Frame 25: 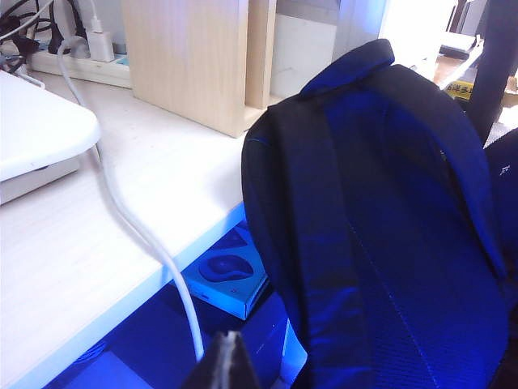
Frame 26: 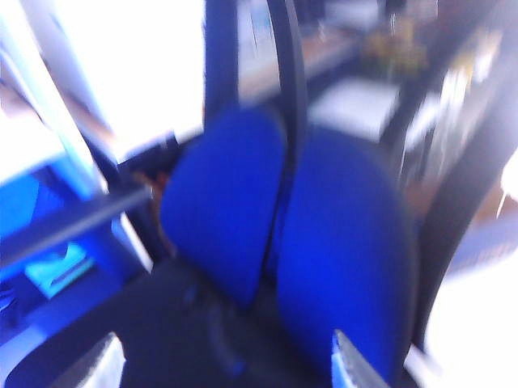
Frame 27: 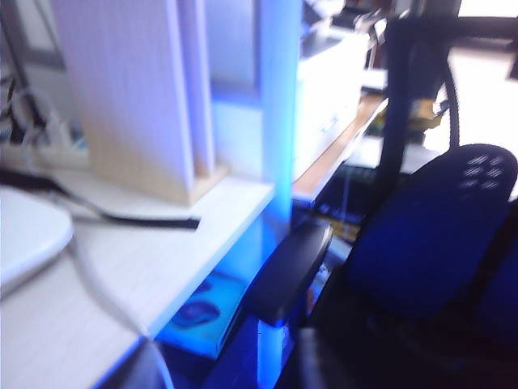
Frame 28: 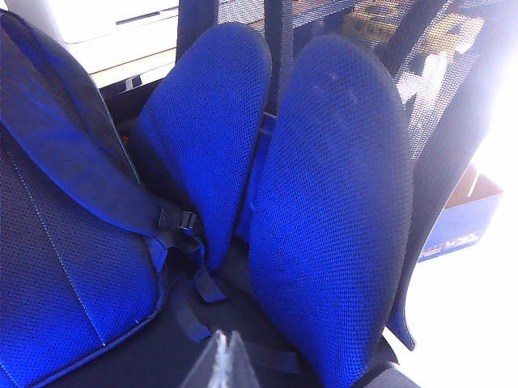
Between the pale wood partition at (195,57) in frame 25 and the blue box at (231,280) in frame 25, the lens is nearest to the pale wood partition.
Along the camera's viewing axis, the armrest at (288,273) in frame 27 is 592 mm out.
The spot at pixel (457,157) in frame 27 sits 620 mm from the camera.
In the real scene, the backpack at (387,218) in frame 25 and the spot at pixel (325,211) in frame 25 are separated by 120 mm, point to point.
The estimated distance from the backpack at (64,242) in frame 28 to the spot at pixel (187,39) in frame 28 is 316 mm.
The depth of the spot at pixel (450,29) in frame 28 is 318 mm.
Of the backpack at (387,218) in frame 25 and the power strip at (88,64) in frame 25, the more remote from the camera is the power strip.
